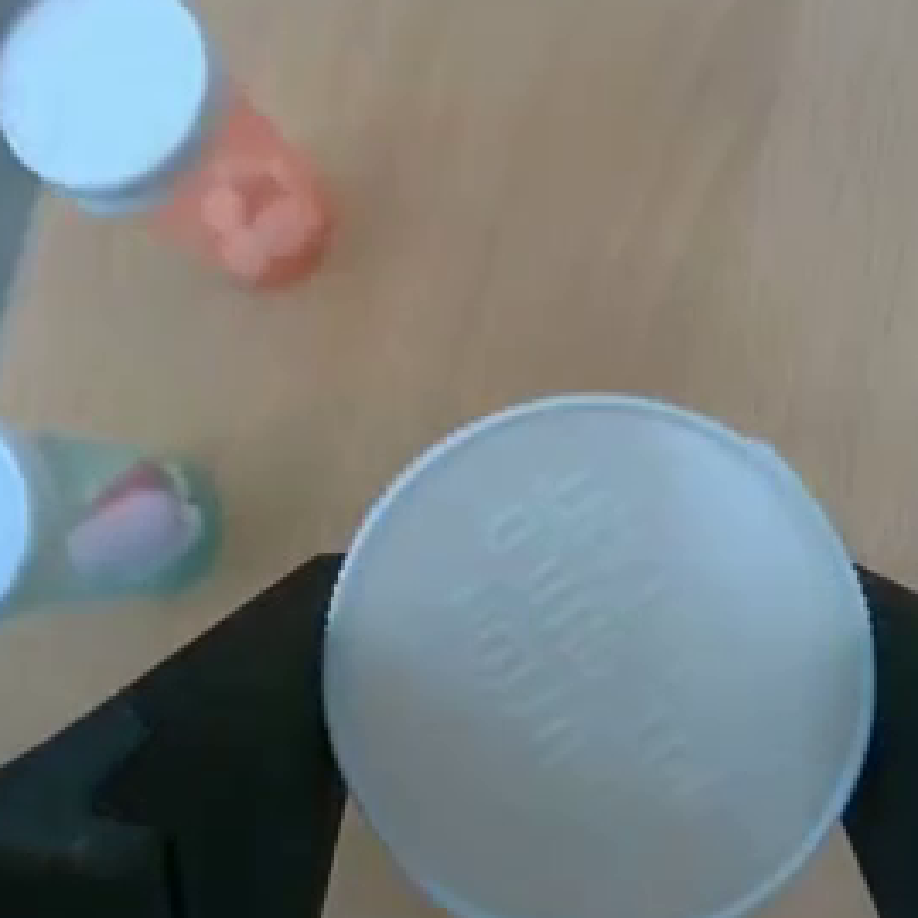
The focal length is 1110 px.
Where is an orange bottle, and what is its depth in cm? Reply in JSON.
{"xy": [127, 124], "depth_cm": 12.2}
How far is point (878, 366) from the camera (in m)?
0.167
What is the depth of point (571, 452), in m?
0.087
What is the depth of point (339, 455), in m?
0.178
